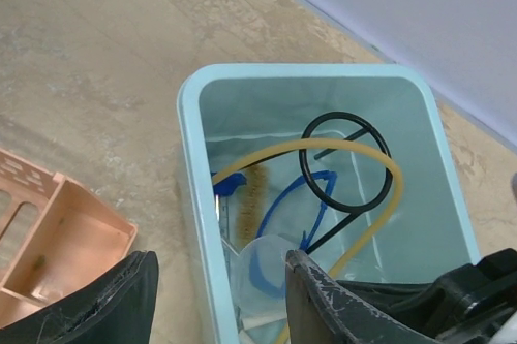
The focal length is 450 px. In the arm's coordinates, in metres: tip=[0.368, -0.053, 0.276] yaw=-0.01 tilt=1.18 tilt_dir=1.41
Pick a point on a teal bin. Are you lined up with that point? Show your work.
Teal bin: pixel (250, 104)
Going straight down, the gripper lands at: (131, 306)
Offset right in the picture ≈ 0.069 m
Offset up in the picture ≈ 0.149 m
Picture right, in the arm's axes = (cos(yaw), sin(yaw)) = (cos(-0.01), sin(-0.01)) = (1.000, -0.010)
Picture up, in the arm's axes = (-sin(yaw), cos(yaw)) = (0.010, 1.000)
Move = offset right × picture right + offset up × picture up = 0.069 × (1.000, -0.010) + 0.149 × (0.010, 1.000) = (0.070, 0.148) m
Goal = tip + move = (0.368, -0.053) + (0.070, 0.148) = (0.438, 0.095) m
Length of the move = √(0.070² + 0.148²) = 0.164 m
Lined up (within 0.02 m)? 0.164 ≥ 0.02, so no
